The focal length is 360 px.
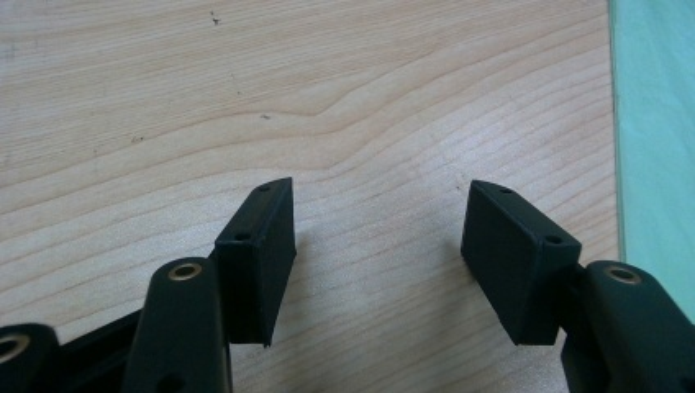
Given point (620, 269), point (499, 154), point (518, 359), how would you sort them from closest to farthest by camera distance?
point (620, 269), point (518, 359), point (499, 154)

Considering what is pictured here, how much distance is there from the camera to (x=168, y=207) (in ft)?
0.386

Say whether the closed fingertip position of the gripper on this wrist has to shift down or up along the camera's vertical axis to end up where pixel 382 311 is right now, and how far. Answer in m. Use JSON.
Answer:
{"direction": "down", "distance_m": 0.026}

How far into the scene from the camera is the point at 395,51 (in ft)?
0.496

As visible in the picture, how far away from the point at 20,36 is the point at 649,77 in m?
0.271

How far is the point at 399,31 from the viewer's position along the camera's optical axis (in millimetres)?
157

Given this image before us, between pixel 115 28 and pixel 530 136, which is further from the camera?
pixel 115 28

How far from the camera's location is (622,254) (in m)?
0.107

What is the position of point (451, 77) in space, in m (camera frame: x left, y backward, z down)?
(-0.043, -0.143, -0.048)

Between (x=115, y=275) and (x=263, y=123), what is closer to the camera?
(x=115, y=275)

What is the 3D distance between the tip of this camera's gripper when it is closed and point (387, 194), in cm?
1.0

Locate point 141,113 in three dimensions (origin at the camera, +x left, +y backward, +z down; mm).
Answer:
(79, -137, -32)

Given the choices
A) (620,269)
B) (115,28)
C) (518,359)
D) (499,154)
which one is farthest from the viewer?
(115,28)

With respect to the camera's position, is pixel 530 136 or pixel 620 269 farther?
pixel 530 136

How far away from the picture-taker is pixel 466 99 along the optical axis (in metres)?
0.138

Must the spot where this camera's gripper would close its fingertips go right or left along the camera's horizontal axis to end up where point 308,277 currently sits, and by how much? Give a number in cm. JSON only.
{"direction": "left", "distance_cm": 2.2}

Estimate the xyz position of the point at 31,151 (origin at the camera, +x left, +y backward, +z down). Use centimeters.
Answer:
(11.5, -12.9, -1.6)

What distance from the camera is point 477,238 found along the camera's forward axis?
3.48 inches

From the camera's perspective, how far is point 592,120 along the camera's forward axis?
0.132 meters

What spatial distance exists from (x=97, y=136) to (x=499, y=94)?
0.506 ft

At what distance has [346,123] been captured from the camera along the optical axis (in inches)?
5.23

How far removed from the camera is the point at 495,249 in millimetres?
81

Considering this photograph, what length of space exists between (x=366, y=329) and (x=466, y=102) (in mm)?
93

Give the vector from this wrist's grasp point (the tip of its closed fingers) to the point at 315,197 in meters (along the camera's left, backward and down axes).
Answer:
(0.021, -0.006, -0.006)

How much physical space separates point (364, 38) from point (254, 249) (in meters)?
0.121

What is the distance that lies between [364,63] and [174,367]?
0.433 feet

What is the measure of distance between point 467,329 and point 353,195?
0.053 meters
